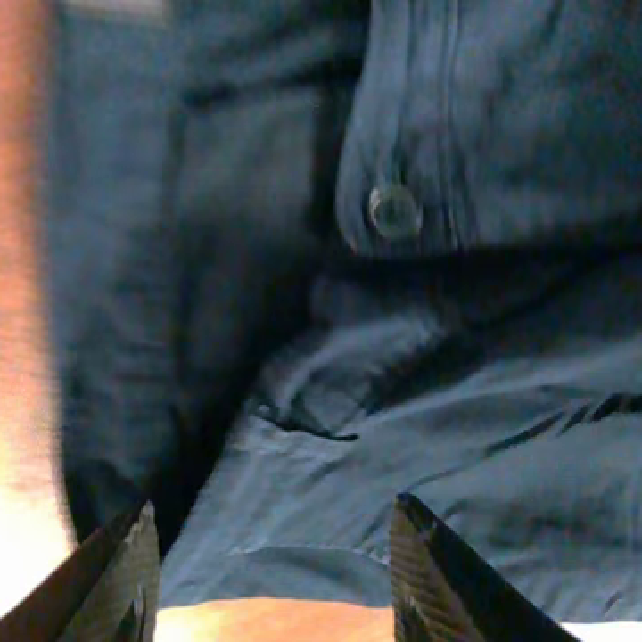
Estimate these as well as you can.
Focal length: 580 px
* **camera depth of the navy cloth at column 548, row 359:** 21.1 centimetres
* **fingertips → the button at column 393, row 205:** 13.6 centimetres
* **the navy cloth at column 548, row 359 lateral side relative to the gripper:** Right
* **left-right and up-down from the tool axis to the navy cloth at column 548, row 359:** Right 10.0 centimetres / down 3.3 centimetres
